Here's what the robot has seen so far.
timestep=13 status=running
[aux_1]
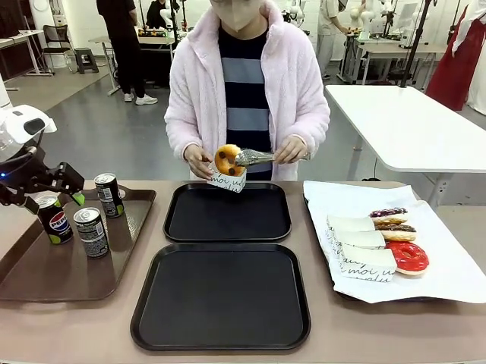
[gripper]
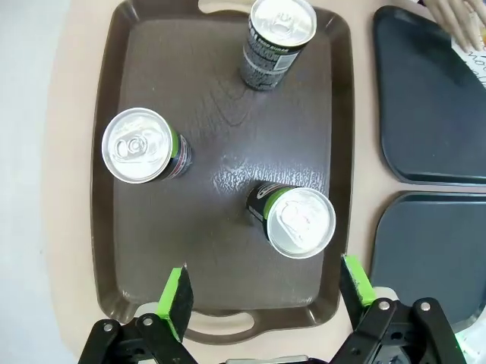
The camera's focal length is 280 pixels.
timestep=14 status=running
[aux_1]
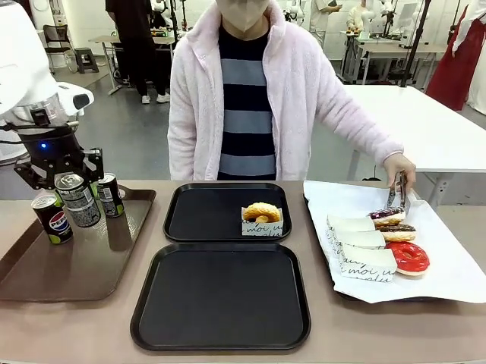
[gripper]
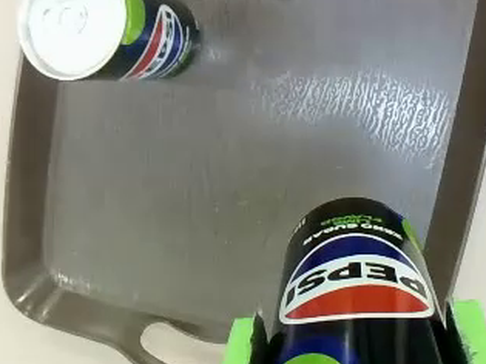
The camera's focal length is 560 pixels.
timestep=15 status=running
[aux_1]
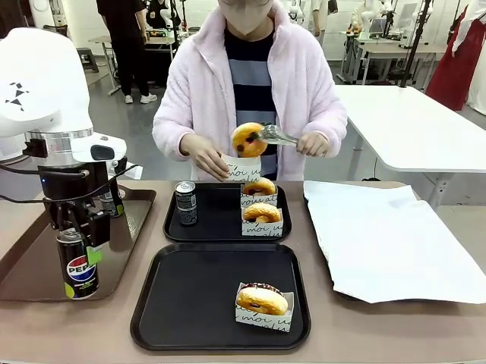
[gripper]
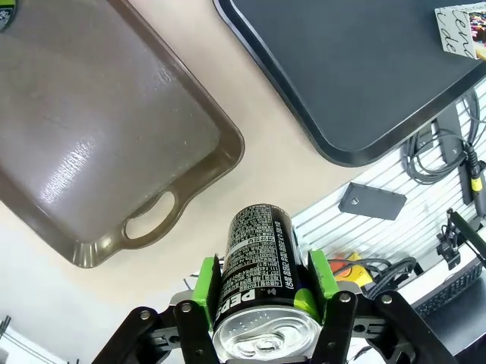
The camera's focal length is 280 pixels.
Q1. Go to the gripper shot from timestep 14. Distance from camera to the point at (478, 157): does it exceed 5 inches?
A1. Yes

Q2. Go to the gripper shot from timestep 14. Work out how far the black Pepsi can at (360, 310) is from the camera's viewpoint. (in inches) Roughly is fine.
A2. About 5 inches

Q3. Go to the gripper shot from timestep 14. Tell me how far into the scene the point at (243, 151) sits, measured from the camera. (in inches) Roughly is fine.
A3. About 13 inches

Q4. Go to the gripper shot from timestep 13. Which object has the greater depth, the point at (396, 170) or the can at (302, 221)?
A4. The point at (396, 170)

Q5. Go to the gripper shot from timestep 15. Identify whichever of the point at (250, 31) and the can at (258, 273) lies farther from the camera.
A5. The point at (250, 31)

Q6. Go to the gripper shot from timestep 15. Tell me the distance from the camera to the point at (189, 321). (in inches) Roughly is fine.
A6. About 4 inches

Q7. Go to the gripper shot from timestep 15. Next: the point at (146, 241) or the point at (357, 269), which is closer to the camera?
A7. The point at (146, 241)

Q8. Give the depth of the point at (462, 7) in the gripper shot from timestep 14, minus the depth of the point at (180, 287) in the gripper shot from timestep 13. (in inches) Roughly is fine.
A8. 7 inches

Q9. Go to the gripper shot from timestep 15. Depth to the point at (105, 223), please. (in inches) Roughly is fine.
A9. About 12 inches

